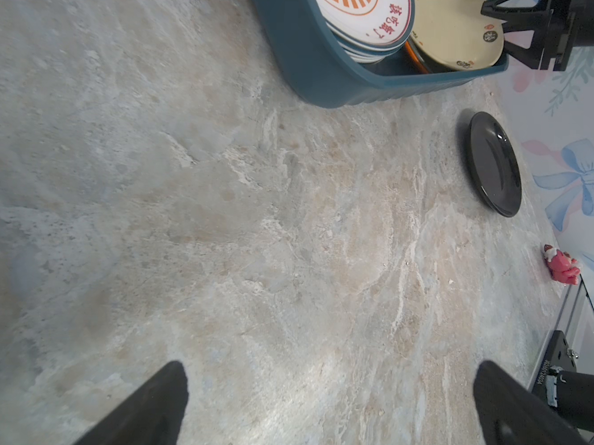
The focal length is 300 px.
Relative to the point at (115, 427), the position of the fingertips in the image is higher.
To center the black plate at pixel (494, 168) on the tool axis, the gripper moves 23.9 centimetres right and 7.2 centimetres down.
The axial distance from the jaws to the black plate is 35.9 centimetres.
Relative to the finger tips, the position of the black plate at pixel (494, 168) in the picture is higher.
